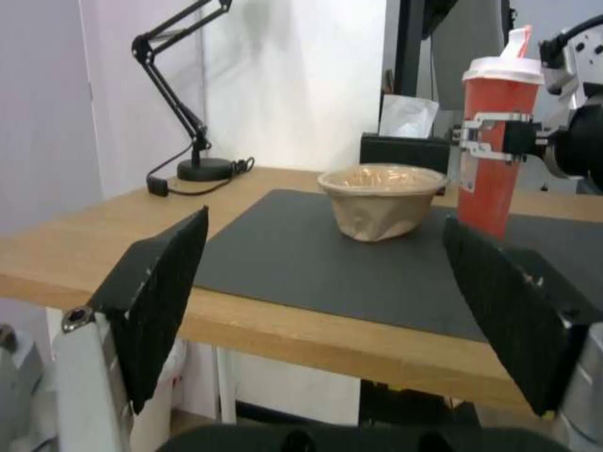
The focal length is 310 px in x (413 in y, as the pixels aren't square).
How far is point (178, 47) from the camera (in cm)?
89.5
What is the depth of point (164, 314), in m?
0.099
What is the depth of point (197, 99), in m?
0.923
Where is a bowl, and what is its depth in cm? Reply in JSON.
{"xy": [382, 201], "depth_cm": 40.5}
